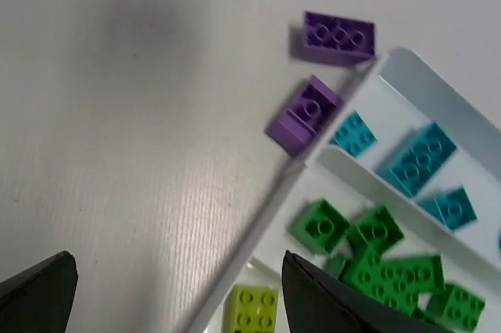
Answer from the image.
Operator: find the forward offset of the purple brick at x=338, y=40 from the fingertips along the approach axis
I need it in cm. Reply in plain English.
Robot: Only counting the approach direction, the purple brick at x=338, y=40 is forward of the fingertip plane by 23.7 cm.
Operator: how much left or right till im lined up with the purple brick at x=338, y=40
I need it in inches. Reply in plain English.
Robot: Centering the tool tip on the purple brick at x=338, y=40 calls for a sideways translation of 4.8 in right.
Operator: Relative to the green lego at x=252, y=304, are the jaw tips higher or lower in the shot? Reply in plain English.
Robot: The jaw tips are higher in the shot.
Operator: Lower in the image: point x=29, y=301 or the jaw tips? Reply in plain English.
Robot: In the image, point x=29, y=301 appears lower than the jaw tips.
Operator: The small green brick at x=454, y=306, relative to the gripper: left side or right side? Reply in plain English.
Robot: Compared with the jaws, the small green brick at x=454, y=306 is off to the right.
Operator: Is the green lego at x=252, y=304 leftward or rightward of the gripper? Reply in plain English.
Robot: The green lego at x=252, y=304 is positioned to the gripper's right.
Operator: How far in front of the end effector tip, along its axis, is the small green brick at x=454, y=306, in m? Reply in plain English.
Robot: In the pointing direction, the distance still to close between the jaws and the small green brick at x=454, y=306 is 0.064 m.
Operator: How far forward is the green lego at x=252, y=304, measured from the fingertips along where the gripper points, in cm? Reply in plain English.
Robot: The forward distance from the fingertips along the gripper's axis to the green lego at x=252, y=304 is 5.2 cm.
